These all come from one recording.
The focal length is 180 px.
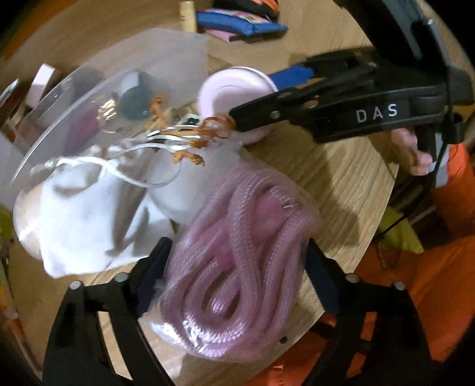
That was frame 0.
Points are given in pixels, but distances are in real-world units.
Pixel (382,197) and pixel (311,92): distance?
13.1 centimeters
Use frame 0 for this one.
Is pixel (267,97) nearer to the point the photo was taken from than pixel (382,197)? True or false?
true
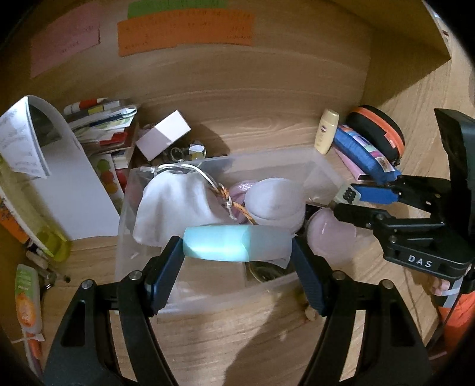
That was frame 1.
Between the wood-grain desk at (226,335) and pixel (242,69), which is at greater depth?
pixel (242,69)
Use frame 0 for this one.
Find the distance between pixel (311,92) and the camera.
8.1 centimeters
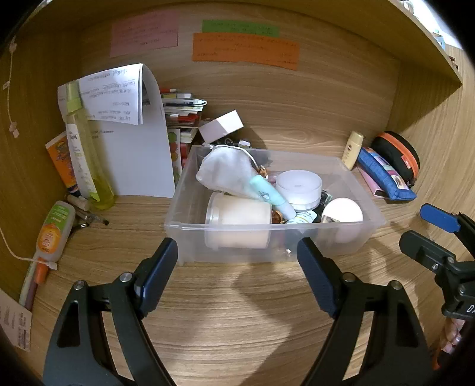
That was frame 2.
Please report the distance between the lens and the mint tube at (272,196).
20.7 centimeters
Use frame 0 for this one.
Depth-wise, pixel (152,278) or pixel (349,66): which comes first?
pixel (152,278)
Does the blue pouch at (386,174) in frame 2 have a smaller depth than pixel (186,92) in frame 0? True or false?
false
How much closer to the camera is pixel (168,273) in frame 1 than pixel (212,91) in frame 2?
23.1 centimeters
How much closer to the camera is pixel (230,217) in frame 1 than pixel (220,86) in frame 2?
14.2 centimeters
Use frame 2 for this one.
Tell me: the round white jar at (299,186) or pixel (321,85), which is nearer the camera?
the round white jar at (299,186)
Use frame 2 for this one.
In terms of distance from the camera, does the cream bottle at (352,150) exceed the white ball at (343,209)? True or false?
true
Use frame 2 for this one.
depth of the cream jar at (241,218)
18.3 centimeters
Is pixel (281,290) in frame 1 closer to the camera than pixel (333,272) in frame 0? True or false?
false
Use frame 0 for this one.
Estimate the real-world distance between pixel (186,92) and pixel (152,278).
16.8 centimeters
